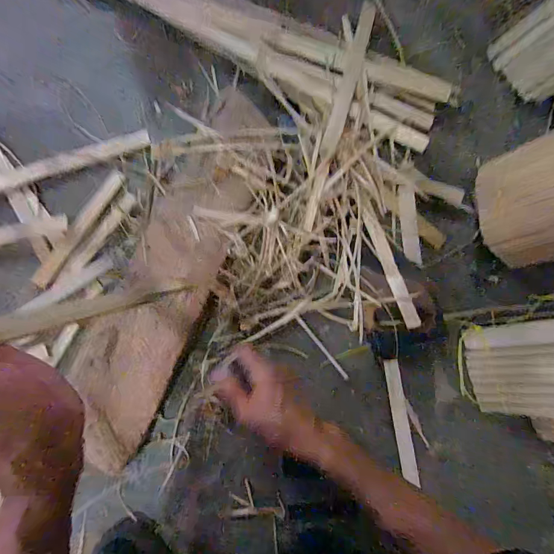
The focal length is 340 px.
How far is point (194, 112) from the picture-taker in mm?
553

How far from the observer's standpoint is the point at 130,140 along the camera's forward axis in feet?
1.769

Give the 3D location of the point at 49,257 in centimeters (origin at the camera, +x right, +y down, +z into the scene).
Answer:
(-33.9, -2.9, 50.0)

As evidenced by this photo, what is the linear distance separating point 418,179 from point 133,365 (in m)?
0.508

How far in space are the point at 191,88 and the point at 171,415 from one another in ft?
1.713

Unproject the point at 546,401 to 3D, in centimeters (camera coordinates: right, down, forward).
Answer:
(37.1, 17.2, 47.5)

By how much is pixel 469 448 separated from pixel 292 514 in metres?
0.275

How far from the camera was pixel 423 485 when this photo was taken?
48.6 centimetres

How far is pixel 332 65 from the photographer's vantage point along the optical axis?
0.520 m

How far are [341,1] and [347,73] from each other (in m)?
0.126

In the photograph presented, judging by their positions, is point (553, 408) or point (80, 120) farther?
point (80, 120)

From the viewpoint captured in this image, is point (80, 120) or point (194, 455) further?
point (80, 120)

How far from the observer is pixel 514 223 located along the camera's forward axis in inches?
19.73

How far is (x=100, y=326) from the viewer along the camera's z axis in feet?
1.486

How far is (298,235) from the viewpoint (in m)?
0.487

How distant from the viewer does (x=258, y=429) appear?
1.593 ft

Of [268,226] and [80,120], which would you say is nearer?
[268,226]

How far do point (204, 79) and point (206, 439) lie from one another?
0.572 m

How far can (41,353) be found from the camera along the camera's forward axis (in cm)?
46.5

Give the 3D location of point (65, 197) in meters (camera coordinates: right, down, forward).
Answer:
(-0.324, -0.122, 0.513)

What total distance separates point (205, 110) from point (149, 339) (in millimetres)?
375
